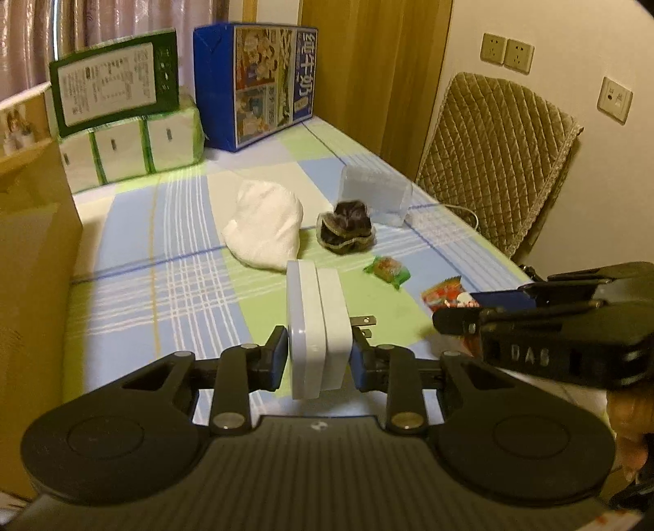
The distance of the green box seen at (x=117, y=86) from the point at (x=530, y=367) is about 0.52 metres.
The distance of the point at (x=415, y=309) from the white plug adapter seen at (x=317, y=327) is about 0.17 metres.
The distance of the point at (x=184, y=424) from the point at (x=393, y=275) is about 0.25 metres.
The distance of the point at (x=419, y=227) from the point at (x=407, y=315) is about 0.15 metres.
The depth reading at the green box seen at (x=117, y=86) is 0.31 metres.
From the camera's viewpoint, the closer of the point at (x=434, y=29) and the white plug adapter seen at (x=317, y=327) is the white plug adapter seen at (x=317, y=327).
